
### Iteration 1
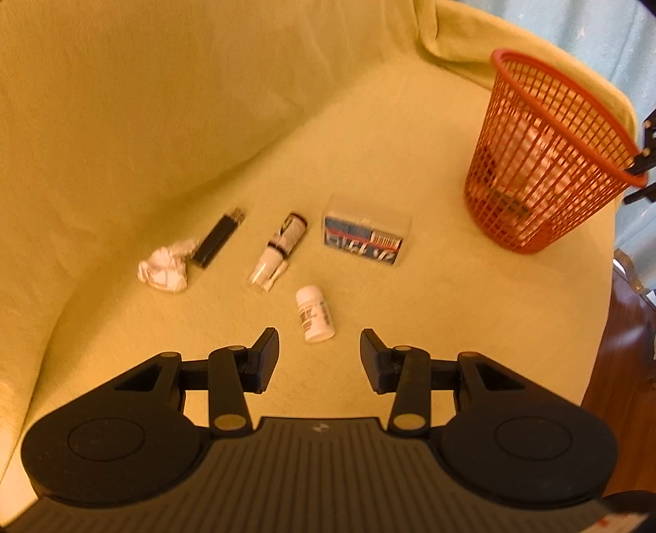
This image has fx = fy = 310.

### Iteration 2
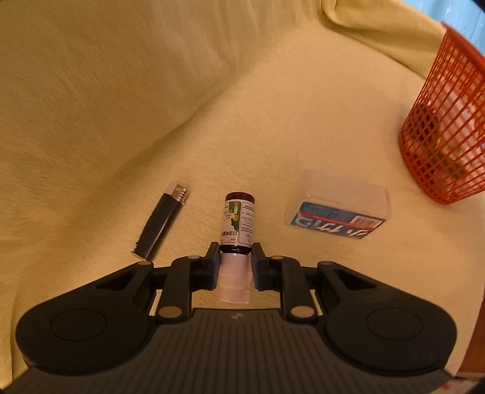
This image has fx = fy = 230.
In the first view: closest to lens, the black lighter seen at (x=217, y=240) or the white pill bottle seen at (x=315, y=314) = white pill bottle
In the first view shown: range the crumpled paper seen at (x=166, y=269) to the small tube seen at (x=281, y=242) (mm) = 124
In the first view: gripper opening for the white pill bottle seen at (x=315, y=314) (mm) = 27
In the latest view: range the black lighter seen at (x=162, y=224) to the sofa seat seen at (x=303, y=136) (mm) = 190
